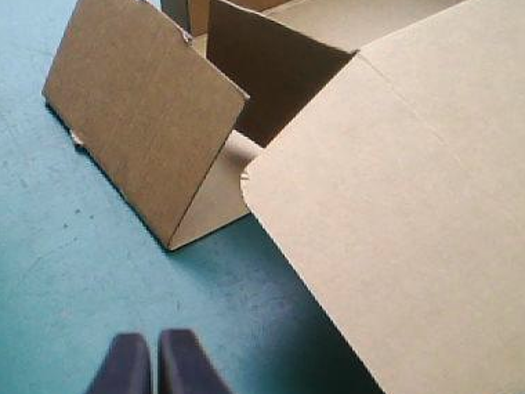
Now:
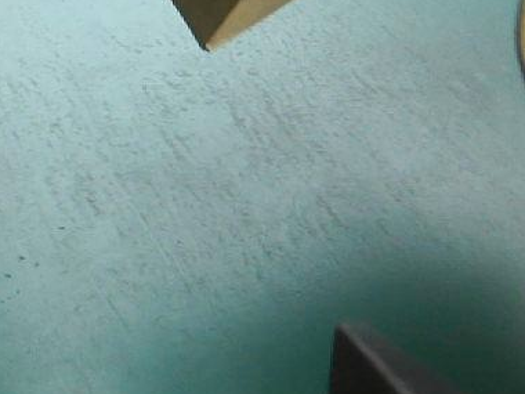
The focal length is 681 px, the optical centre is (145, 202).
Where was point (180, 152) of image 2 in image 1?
hidden
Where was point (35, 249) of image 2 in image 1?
[90, 204]
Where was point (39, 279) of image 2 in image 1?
[95, 229]
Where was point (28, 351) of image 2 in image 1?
[86, 289]
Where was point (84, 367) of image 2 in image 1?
[138, 302]
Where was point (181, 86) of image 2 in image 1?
hidden
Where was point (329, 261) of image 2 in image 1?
hidden
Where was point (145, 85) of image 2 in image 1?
hidden
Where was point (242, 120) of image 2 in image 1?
hidden
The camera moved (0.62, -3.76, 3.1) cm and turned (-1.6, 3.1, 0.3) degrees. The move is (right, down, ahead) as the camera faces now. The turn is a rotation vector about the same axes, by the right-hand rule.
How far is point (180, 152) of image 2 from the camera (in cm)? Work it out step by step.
In image 1: hidden, so can't triangulate
Depth: about 44.5 cm
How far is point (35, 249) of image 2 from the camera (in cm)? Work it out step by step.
In image 1: (90, 204)
Lens distortion: small
Without the rotation = (90, 204) rotated by (1.6, -3.1, -0.3) degrees = (53, 185)
Shift in y = 185 - 249 = -64 px
Pixels from centre = 185 - 202 = -17 px
Depth = (focal length * move down - pixels from centre * move ahead) / shift = (681 * (-3.76) - (-17) * 3.1) / (-64) = (-2560.56 - (-52.7)) / (-64) = -2507.86 / (-64) = 39.2 cm
